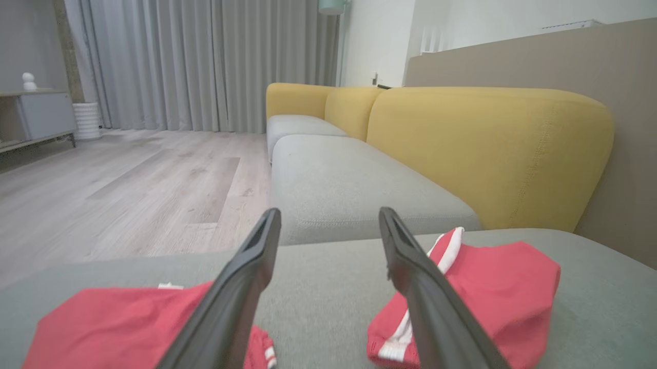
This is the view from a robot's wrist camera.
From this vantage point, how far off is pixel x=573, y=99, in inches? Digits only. 24.0
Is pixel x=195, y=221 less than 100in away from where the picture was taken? yes
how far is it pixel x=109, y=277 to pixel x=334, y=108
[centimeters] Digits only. 219.7
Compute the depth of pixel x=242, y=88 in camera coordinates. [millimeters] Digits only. 3187
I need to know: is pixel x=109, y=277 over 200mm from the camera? yes
